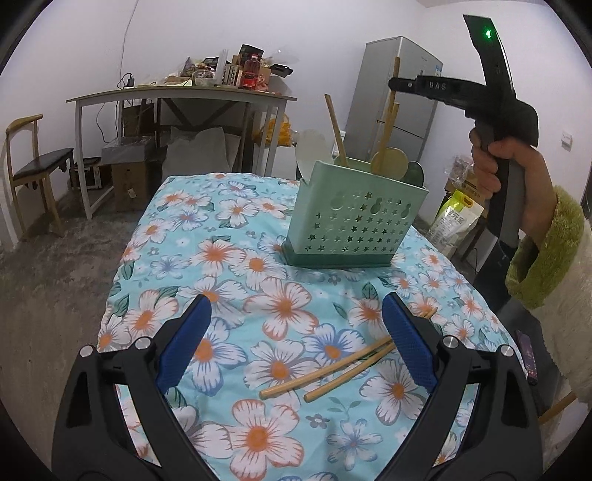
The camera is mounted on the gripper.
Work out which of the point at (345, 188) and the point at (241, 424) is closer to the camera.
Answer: the point at (241, 424)
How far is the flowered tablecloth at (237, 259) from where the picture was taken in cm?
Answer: approx. 26.8 cm
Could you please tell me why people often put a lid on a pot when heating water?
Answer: A lid keeps heat in, so the water boils sooner.
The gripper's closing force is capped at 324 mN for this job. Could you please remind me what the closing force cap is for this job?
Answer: The closing force is capped at 324 mN.
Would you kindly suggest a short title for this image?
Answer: Tabletop utensil sorting
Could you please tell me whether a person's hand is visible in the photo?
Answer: Yes, on the right.
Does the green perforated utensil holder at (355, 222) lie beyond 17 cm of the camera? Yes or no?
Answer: yes
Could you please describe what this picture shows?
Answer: A hand holding a black gripper tool is seen over a table with a floral cloth, where a green basket of utensils stands and a pair of light wooden sticks lies, while another gripper's black and blue fingers reach in from the bottom edge.
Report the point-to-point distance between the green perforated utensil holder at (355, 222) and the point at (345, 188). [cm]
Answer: approx. 5.6 cm
